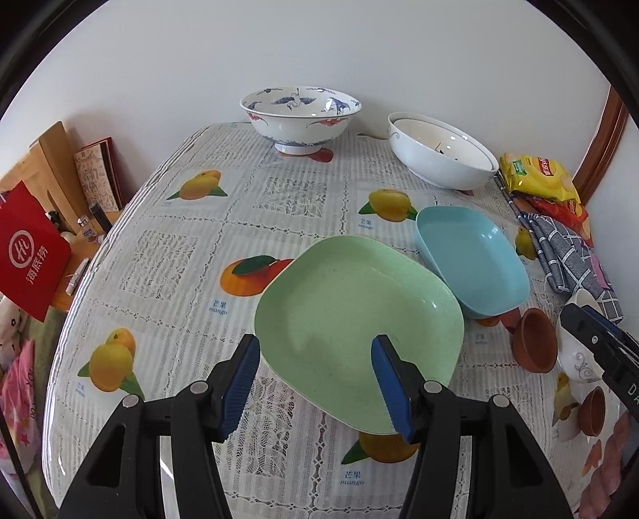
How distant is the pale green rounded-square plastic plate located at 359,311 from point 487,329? Approx. 144 mm.
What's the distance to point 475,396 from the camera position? Approx. 165 mm.
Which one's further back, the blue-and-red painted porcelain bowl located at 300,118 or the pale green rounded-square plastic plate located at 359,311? The blue-and-red painted porcelain bowl.
